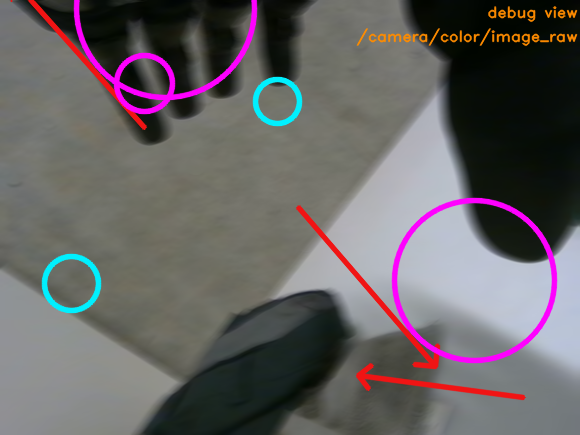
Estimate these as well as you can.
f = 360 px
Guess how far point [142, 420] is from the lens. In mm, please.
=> Point [142, 420] has a depth from the camera of 509 millimetres.
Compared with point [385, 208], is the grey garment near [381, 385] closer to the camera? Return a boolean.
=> True
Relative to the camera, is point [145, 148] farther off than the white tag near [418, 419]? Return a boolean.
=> True
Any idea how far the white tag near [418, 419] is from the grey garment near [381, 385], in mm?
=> Straight-line distance, the white tag near [418, 419] to the grey garment near [381, 385]: 47 millimetres.
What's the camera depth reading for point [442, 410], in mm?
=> The camera sees point [442, 410] at a depth of 233 millimetres.
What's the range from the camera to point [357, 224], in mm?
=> From the lens, point [357, 224] is about 577 millimetres away.
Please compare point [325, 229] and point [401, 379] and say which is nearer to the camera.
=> Comparing point [325, 229] with point [401, 379], the nearer to the camera is point [401, 379].
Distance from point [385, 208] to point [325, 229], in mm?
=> The 3D distance between point [325, 229] and point [385, 208] comes to 186 millimetres.
